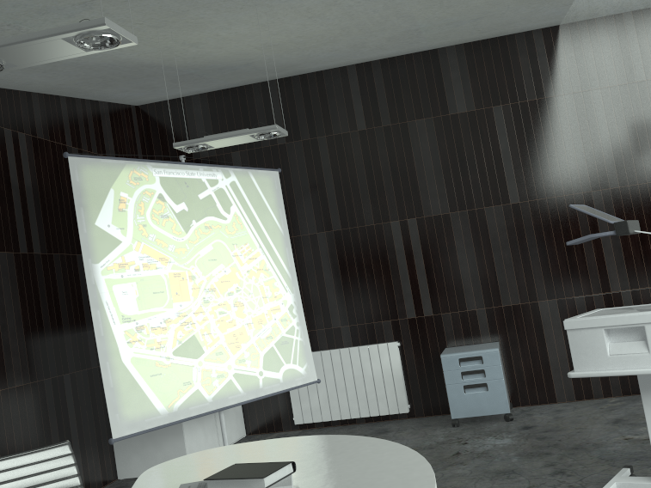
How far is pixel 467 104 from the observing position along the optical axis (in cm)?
675

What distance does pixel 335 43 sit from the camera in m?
5.77

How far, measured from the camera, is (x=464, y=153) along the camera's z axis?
22.1 ft

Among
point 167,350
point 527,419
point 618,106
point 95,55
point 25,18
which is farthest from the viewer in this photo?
point 618,106

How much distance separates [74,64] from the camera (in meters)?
5.02

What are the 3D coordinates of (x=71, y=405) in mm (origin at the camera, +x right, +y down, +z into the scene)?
(-1818, 1163, 5574)

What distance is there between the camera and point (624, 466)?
4.01m

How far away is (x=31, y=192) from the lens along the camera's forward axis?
5531 millimetres

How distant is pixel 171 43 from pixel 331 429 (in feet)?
12.1

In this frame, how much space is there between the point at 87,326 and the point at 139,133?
2.26 metres

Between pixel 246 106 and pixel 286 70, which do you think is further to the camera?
pixel 246 106

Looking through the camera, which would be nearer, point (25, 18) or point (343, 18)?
point (25, 18)

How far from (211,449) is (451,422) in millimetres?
3845

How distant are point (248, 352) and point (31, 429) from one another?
1.55m

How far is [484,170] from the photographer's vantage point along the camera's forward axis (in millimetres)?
6678

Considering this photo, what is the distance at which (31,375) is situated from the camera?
5.18m

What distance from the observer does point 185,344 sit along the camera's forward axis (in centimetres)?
528

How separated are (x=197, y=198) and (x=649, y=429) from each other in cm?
344

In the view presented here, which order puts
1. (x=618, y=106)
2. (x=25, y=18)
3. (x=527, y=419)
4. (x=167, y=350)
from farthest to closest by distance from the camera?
1. (x=618, y=106)
2. (x=527, y=419)
3. (x=167, y=350)
4. (x=25, y=18)

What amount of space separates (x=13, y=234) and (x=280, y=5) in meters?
2.45

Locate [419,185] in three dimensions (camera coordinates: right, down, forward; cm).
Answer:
(84, -53, 681)

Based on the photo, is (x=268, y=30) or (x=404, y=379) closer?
(x=268, y=30)

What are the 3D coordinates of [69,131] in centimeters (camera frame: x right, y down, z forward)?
(-205, -90, 618)
